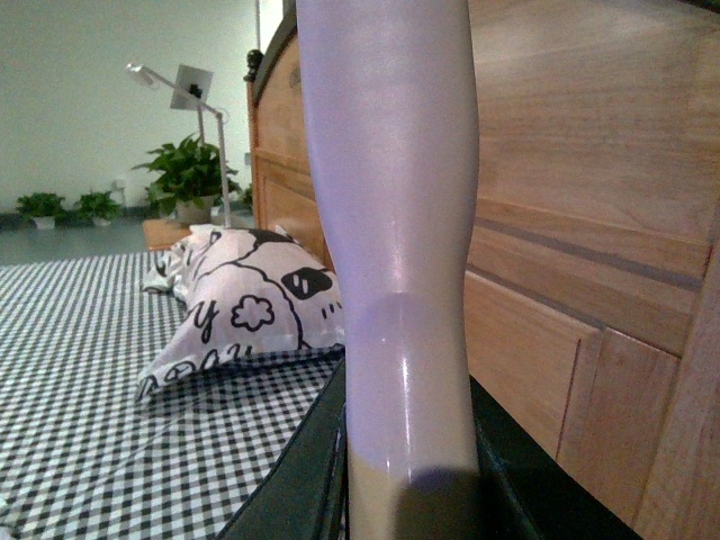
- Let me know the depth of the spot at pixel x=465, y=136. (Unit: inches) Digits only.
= 3.5
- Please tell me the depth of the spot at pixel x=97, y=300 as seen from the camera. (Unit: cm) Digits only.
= 108.3
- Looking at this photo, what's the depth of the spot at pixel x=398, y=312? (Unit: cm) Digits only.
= 7.9
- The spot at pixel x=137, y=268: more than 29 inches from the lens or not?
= yes
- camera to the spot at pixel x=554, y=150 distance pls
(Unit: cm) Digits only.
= 41.6
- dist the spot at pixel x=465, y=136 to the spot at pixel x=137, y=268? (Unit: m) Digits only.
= 1.388
